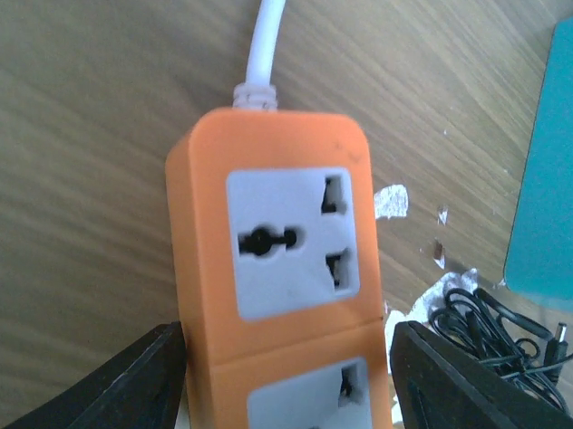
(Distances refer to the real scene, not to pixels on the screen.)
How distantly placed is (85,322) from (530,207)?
0.192 meters

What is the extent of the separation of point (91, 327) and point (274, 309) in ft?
0.167

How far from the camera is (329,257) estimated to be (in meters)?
0.088

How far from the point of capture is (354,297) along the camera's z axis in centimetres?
8.9

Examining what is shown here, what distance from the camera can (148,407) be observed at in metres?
0.070

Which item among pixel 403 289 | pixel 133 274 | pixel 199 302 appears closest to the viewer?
pixel 199 302

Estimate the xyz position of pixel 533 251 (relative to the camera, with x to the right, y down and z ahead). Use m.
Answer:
(0.114, 0.017, 0.163)

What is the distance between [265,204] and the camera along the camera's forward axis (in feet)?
0.257

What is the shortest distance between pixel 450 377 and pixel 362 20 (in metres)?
0.128

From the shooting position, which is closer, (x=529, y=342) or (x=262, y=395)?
(x=262, y=395)

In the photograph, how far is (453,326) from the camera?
145 mm

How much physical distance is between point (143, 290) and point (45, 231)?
29 mm

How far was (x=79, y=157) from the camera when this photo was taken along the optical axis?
92 millimetres

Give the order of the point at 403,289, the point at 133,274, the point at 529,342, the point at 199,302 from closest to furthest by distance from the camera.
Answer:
the point at 199,302 → the point at 133,274 → the point at 403,289 → the point at 529,342

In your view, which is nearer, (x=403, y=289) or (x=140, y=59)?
(x=140, y=59)

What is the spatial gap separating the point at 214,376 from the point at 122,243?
0.045 meters

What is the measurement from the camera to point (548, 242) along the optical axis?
15.8cm

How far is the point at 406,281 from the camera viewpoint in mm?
142

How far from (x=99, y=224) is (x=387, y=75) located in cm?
11.7

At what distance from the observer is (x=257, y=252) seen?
80 mm

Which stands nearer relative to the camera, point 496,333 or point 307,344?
point 307,344

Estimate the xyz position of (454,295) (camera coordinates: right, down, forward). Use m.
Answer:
(0.072, 0.035, 0.152)

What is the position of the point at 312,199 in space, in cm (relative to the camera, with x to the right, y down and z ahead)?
(0.6, -0.4, 8.4)
